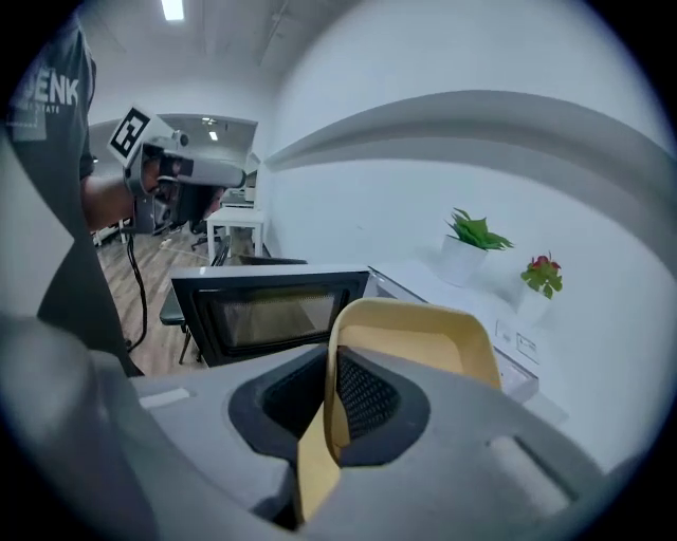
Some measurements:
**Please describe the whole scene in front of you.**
I'm in a bright room with white walls and a wood-look floor, with a microwave-like appliance standing open in front of me and two potted plants on the right. A person on the left is holding a handheld device with a square black-and-white marker on it. Further back there are white tables and some chairs.

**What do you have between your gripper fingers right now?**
I'm gripping the edge of a shallow, tray-like container.

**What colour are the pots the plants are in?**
White.

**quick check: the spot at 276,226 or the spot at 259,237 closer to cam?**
the spot at 259,237

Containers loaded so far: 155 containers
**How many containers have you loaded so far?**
I have loaded 155 containers so far.

